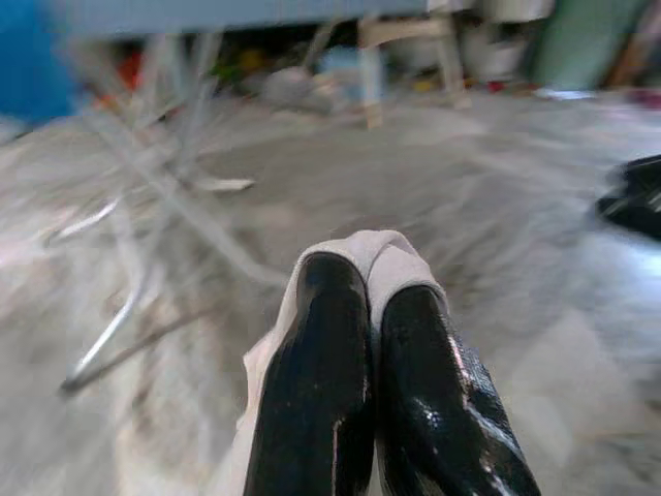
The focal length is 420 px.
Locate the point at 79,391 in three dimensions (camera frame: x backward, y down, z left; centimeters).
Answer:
(-84.8, 29.1, 52.1)

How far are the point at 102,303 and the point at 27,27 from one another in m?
0.793

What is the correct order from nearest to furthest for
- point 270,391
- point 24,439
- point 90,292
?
point 270,391 → point 24,439 → point 90,292

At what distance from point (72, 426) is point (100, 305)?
0.287m

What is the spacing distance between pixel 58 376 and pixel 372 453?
102.1 cm

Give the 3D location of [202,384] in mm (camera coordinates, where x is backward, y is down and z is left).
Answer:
(-868, 285, 274)

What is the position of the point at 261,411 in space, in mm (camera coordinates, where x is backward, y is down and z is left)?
(-60, 24, 10)

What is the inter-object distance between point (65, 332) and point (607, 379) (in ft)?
4.007

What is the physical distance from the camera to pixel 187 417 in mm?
822

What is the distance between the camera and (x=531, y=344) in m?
0.981

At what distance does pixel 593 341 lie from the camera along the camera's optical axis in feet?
3.303

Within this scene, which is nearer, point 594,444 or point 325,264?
point 325,264

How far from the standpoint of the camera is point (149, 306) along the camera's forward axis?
1.000m

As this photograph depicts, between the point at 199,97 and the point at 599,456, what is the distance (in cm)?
101.6

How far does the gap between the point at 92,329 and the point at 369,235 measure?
1.037 metres

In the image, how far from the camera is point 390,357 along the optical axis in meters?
0.063

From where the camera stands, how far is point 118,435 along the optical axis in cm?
79.6

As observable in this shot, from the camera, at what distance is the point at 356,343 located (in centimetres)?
6.2

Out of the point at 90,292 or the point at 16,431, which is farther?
the point at 90,292

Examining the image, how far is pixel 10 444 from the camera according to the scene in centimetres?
78.4

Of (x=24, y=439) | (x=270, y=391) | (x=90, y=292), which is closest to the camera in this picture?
(x=270, y=391)

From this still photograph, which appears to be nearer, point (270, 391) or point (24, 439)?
point (270, 391)

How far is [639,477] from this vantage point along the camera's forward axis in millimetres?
806
